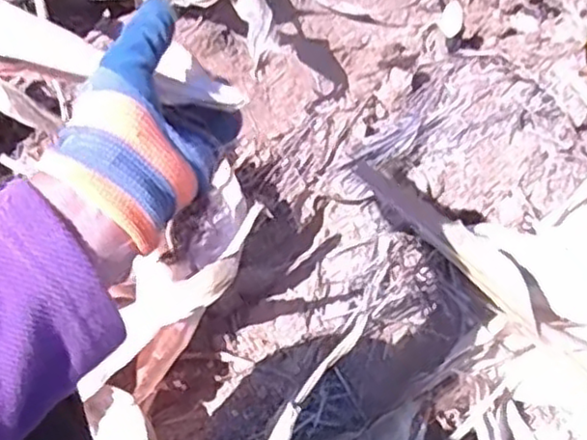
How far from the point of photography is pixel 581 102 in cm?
103.6

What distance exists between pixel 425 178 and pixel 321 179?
0.463 feet

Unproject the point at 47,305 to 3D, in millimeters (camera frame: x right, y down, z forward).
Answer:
(-111, 39, 310)

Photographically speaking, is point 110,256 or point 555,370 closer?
point 110,256

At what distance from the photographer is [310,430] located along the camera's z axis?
2.483 ft

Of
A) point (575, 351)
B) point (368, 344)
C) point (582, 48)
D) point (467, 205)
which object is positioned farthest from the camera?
point (582, 48)

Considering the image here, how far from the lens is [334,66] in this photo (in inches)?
42.06

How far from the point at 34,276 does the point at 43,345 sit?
3.3cm

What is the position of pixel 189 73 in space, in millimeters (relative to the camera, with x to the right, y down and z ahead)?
(-65, -91, 442)

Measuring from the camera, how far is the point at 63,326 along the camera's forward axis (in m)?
0.317

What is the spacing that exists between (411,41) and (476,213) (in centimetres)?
32.7

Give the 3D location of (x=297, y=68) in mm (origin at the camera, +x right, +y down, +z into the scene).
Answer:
(6, -226, 1060)

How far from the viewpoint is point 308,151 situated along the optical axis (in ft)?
3.264

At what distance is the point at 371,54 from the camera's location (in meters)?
1.086

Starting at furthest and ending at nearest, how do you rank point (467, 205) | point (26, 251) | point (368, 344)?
1. point (467, 205)
2. point (368, 344)
3. point (26, 251)

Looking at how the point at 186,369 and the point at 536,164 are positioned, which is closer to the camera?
the point at 186,369

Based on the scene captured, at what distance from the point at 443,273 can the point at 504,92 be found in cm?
32.3

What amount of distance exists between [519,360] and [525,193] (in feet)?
0.758

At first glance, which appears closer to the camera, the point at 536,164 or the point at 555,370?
the point at 555,370

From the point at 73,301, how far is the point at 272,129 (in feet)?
2.319

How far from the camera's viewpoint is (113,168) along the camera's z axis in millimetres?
328

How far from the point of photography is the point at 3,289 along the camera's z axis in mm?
302

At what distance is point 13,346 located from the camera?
305 millimetres
